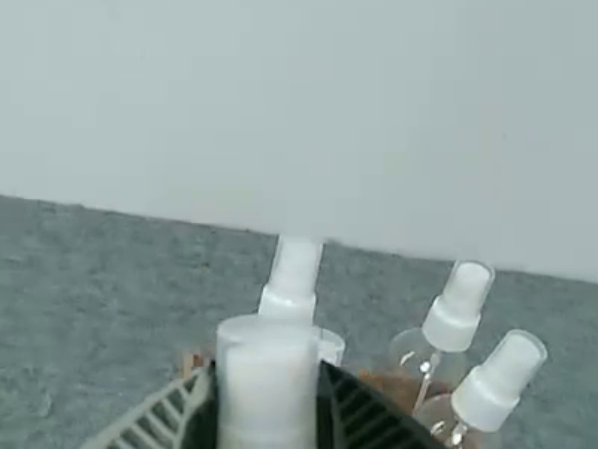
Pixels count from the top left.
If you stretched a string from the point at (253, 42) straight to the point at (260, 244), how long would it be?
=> 0.172 m.
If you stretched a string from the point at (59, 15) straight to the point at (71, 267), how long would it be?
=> 0.170 m.
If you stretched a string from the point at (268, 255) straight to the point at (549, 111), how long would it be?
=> 0.258 m.
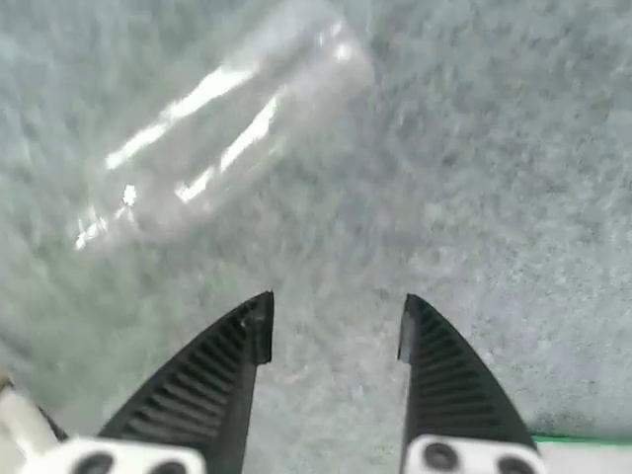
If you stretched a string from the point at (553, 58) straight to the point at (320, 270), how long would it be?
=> 0.121 m.
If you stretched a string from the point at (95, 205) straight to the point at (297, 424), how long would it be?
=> 0.135 m.
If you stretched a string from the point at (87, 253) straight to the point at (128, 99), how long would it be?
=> 0.063 m.
